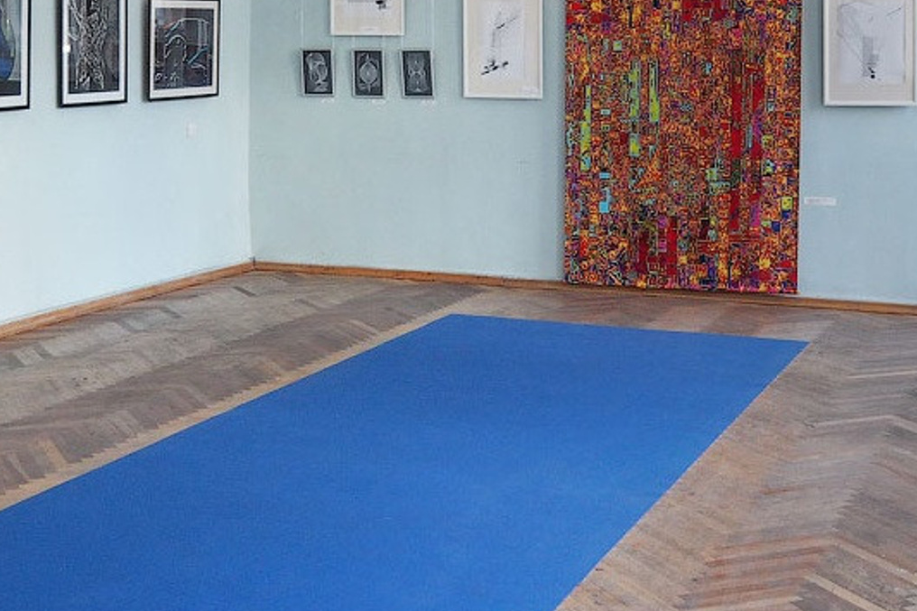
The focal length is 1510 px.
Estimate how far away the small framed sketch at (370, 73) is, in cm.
964.0
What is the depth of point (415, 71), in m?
9.489
